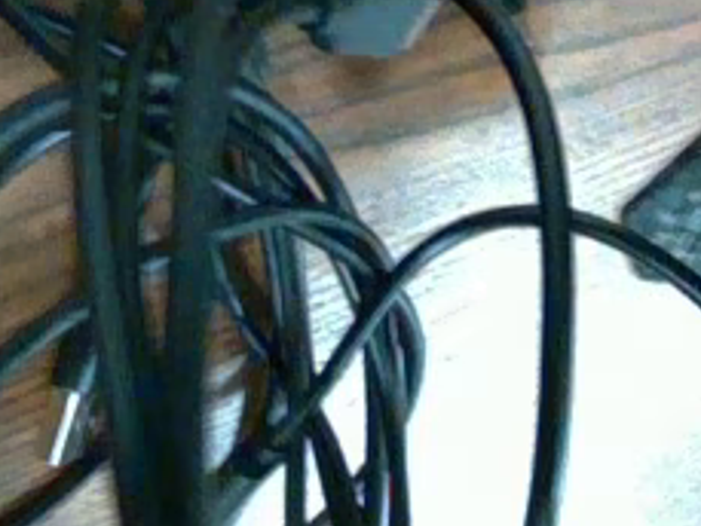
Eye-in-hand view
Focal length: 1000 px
what is distance of the surface at 537,279 to the camera
Report lengths in inches. Looks like 9.0 inches.
What's the range from the camera to the surface at 267,487, in inches? Maybe 7.8 inches.
Distance of the surface at 659,359 from the lens, in inches? Maybe 10.2 inches.
Depth of the surface at 368,206 from the viewer, in inches? 7.8 inches or so.
does the surface at 457,29 exceed 5 inches in distance from the camera yes
What's the depth of the surface at 261,490 in this frame, in inches? That's 7.7 inches.
How far does the camera sit from the surface at 396,59, in inches? About 7.6 inches from the camera.
